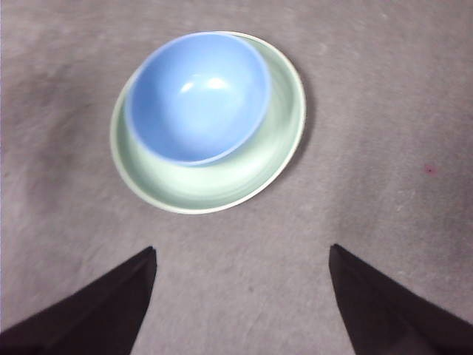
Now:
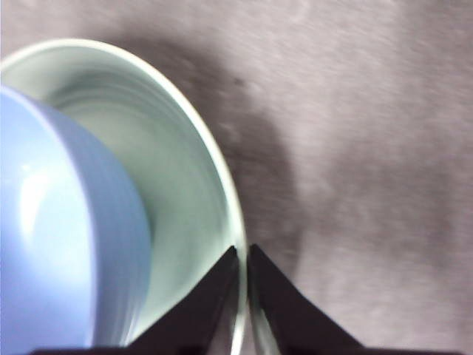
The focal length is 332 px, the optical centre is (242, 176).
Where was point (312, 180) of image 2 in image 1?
[317, 110]
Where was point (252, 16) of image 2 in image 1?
[300, 46]
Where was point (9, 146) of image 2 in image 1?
[176, 74]
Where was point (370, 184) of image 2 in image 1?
[340, 113]
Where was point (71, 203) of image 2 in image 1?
[194, 110]
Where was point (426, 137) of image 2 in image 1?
[362, 98]
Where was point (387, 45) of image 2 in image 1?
[352, 66]
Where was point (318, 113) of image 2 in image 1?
[323, 86]
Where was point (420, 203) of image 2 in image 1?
[358, 121]
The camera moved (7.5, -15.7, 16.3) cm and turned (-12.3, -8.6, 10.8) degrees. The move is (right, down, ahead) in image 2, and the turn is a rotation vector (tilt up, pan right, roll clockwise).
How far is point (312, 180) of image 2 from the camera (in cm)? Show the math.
Same point in image 1: (317, 110)
Lens distortion: small
Without the rotation = (317, 110) rotated by (12.3, 8.6, -10.8) degrees = (357, 6)
Shift in y = 6 − 180 = -174 px
Pixels from centre = 6 − 176 = -170 px
Depth = (focal length × move down − pixels from centre × move ahead) ÷ shift = (332 × (-15.7) − (-170) × 16.3) ÷ (-174) = (-5212.4 − (-2771)) ÷ (-174) = -2441.4 ÷ (-174) = 14.0 cm
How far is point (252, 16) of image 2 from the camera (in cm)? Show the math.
Same point in image 1: (300, 46)
Lens distortion: small
Without the rotation = (300, 46) rotated by (12.3, 8.6, -10.8) degrees = (326, -67)
Shift in y = -67 − 16 = -83 px
Pixels from centre = -67 − 176 = -243 px
Depth = (focal length × move down − pixels from centre × move ahead) ÷ shift = (332 × (-15.7) − (-243) × 16.3) ÷ (-83) = (-5212.4 − (-3960.9)) ÷ (-83) = -1251.5 ÷ (-83) = 15.1 cm
